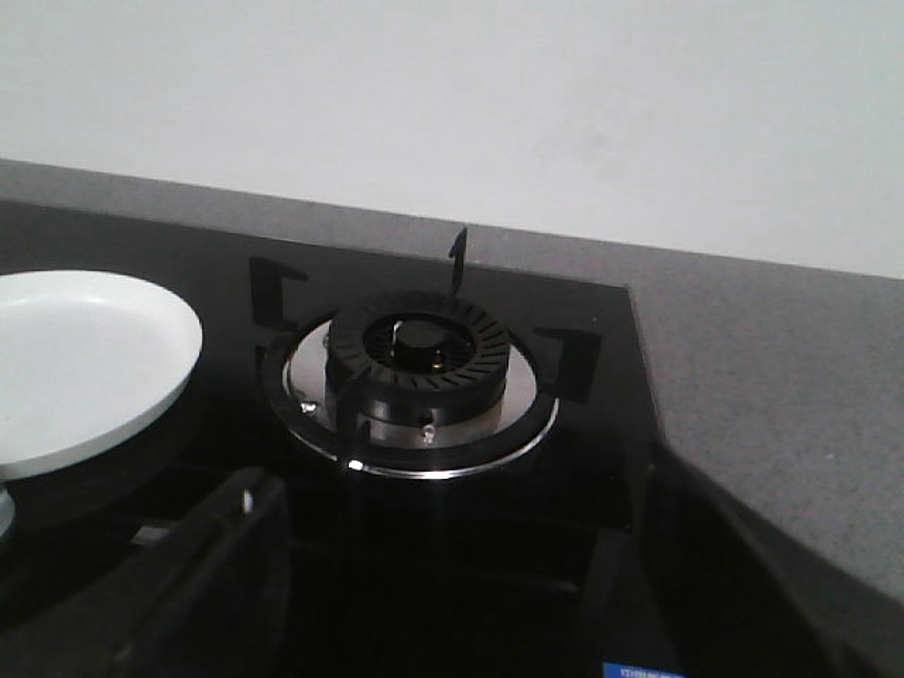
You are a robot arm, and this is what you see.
Do we move right or left to line up with the plate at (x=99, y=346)?
Left.
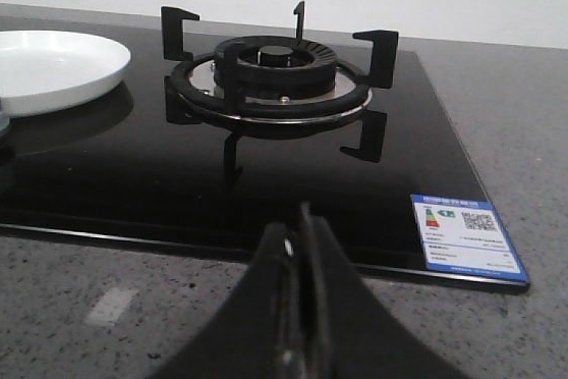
Do we move right or left to line up with the plate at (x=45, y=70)?
Left.
